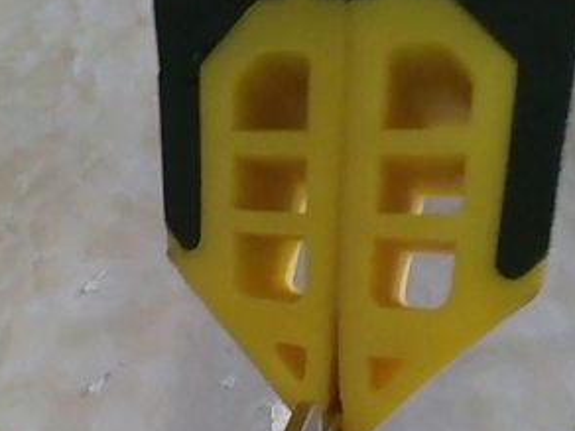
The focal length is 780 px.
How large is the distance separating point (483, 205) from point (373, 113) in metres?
0.017

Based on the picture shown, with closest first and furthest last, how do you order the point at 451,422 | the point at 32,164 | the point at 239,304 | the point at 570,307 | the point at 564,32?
the point at 564,32 < the point at 239,304 < the point at 451,422 < the point at 570,307 < the point at 32,164

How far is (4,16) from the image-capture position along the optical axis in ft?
1.522

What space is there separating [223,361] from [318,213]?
0.751 ft

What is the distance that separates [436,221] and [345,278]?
0.014 m

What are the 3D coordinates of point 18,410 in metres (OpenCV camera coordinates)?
(-0.109, 0.079, 0.299)

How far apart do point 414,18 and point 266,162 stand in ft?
0.086

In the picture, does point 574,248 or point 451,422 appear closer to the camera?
point 451,422

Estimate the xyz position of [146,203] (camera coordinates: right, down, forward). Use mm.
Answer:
(-69, -6, 375)

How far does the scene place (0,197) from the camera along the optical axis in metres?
0.371

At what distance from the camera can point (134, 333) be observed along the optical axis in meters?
0.328

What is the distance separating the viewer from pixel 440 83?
10.1 centimetres

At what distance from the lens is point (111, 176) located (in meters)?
0.385

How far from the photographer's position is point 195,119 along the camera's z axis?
0.347 ft

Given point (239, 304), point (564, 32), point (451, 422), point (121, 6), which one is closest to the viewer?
point (564, 32)

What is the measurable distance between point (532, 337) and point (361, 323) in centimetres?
25.8

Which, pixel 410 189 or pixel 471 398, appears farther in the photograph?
pixel 471 398

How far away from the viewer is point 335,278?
0.106m

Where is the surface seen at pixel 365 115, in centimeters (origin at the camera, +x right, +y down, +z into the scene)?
(0.9, -1.2, 9.8)

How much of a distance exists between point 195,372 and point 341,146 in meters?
0.234

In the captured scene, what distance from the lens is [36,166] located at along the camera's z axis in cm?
38.7

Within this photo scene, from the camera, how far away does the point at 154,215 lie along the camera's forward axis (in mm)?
371

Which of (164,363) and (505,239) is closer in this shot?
(505,239)
